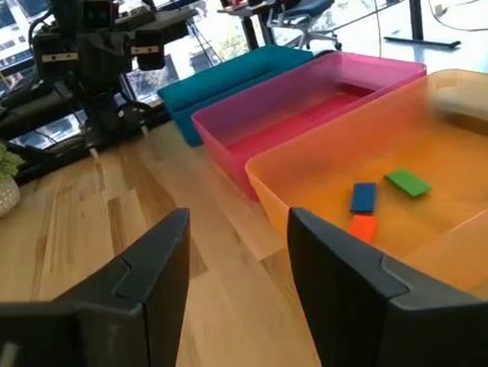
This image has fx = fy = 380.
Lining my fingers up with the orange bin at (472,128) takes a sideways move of 27.6 centimetres right.
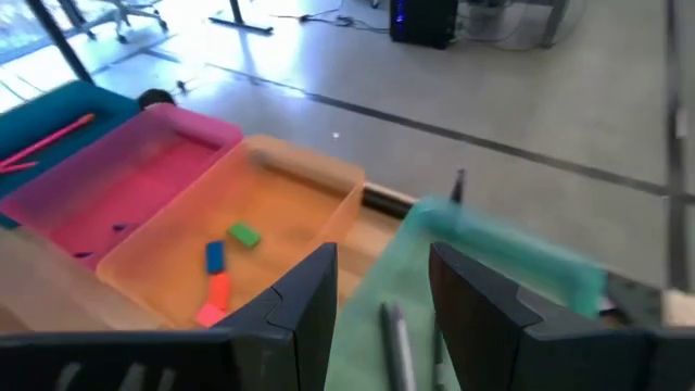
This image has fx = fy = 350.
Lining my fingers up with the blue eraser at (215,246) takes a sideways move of 18.5 centimetres left.
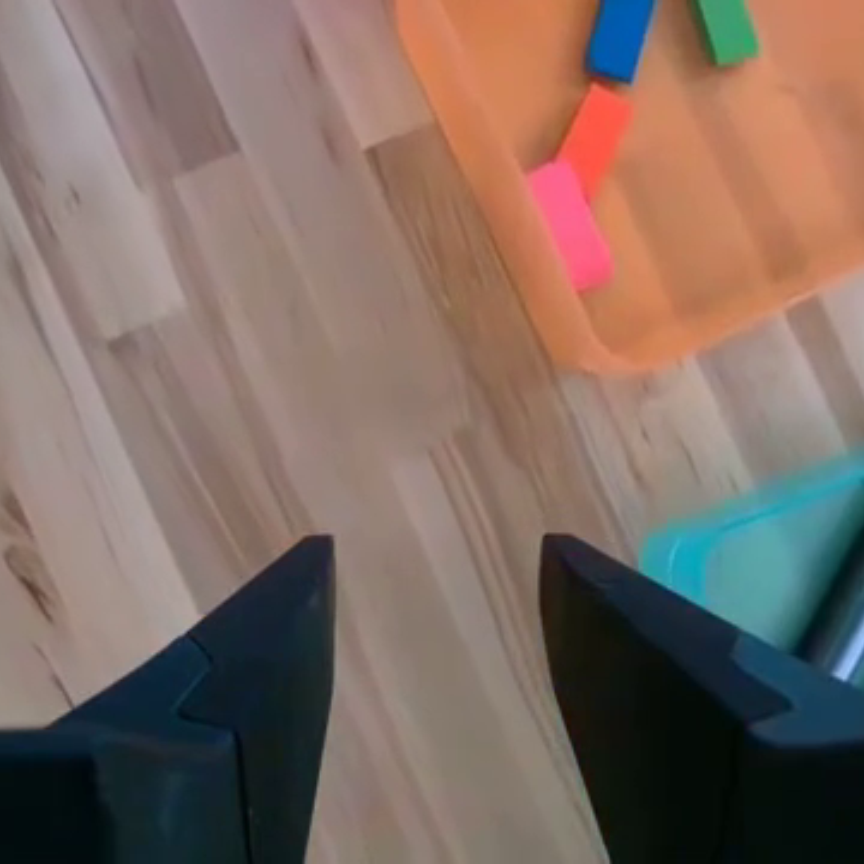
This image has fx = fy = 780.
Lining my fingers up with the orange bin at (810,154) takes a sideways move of 17.4 centimetres right.
